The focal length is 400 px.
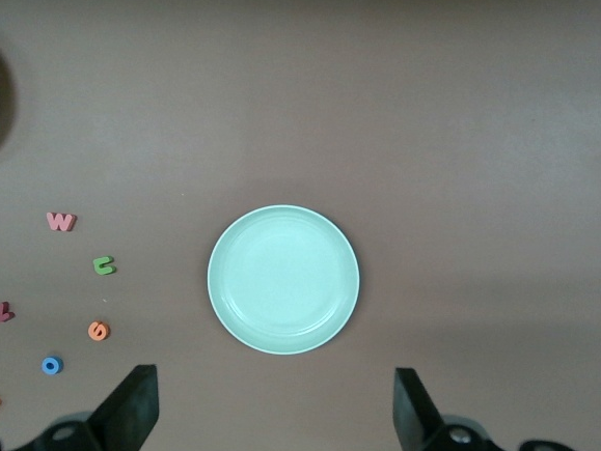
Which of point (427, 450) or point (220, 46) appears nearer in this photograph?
point (427, 450)

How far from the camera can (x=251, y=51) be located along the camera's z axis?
527 millimetres

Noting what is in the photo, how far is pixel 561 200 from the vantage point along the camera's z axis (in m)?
0.518

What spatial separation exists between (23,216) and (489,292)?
65.0 cm

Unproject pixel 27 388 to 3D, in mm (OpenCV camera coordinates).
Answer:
(-398, 238, 582)

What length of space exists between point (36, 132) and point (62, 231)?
0.140 meters

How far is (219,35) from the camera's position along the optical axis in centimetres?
52.7

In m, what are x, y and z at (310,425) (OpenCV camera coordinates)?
(0.015, 0.283, 0.561)

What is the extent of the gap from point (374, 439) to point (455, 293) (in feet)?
0.770

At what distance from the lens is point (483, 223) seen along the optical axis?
526mm

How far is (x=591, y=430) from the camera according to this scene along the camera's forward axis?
0.538 m

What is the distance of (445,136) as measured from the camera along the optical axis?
0.521 metres

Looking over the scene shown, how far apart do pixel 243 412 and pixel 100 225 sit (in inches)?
13.00

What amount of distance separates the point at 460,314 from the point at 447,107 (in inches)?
10.86

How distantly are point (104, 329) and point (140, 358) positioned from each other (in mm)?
65

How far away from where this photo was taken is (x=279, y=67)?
52.6cm

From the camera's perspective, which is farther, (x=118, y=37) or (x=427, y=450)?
(x=118, y=37)

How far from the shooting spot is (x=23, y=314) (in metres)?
0.573

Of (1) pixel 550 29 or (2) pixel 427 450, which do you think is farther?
(1) pixel 550 29

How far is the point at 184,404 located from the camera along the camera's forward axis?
57.0cm

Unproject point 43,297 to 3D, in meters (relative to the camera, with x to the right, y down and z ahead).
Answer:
(-0.366, 0.102, 0.569)
